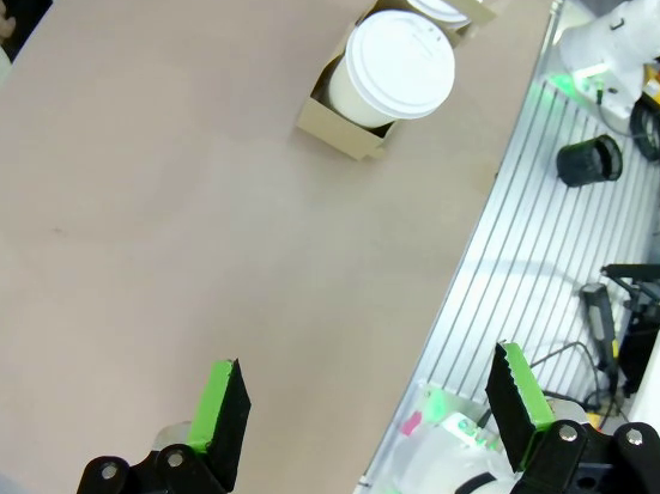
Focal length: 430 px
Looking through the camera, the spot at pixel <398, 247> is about 50cm away.
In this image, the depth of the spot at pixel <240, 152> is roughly 46cm.
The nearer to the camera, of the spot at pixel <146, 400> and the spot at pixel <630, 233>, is the spot at pixel <146, 400>.
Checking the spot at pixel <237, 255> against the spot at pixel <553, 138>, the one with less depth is the spot at pixel <237, 255>.
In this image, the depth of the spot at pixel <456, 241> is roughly 51cm.
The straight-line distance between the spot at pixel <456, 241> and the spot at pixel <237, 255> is 26cm.
